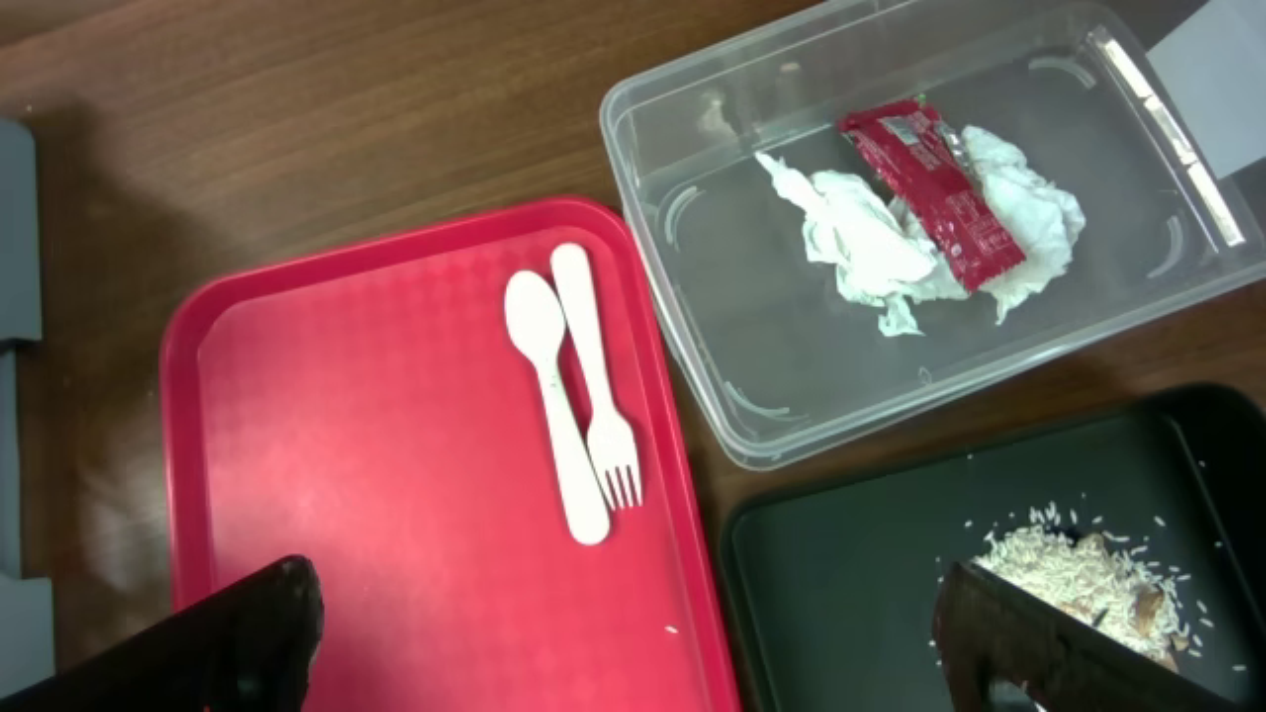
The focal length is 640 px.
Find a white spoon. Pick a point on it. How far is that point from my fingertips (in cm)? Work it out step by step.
Where the fingertips would meet: pixel (625, 589), depth ≈ 9.5 cm
White spoon: pixel (535, 313), depth ≈ 38.1 cm
Ahead = object depth - fingertip depth = 38.1 - 9.5 = 28.6 cm
Right of the fingertips ≈ -5.4 cm
Down from the fingertips ≈ -5.9 cm
Total distance = sqrt(ahead^2 + right^2 + down^2) = sqrt(28.6^2 + (-5.4)^2 + (-5.9)^2) = 29.7 cm
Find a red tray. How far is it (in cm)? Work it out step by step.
Position in the image: (353, 416)
Opposite edges: (173, 553), (680, 446)
Apparent span = sqrt((680 - 173)^2 + (553 - 446)^2) = 518 px
Physical span ≈ 30.1 cm
Distance from the camera = focal length * physical span / apparent span = 640 * 30.1 / 518 = 37.2 cm
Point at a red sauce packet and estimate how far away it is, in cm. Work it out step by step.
Position in the image: (899, 141)
Opposite edges: (877, 107), (1006, 270)
Apparent span = sqrt((1006 - 877)^2 + (270 - 107)^2) = 208 px
Physical span ≈ 12.1 cm
Distance from the camera = focal length * physical span / apparent span = 640 * 12.1 / 208 = 37.2 cm
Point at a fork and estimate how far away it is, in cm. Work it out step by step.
Position in the image: (614, 447)
Opposite edges: (561, 246), (626, 506)
Apparent span = sqrt((626 - 561)^2 + (506 - 246)^2) = 268 px
Physical span ≈ 15.7 cm
Distance from the camera = focal length * physical span / apparent span = 640 * 15.7 / 268 = 37.5 cm
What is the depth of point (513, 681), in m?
0.346
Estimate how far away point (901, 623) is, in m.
0.334
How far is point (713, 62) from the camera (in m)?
0.315
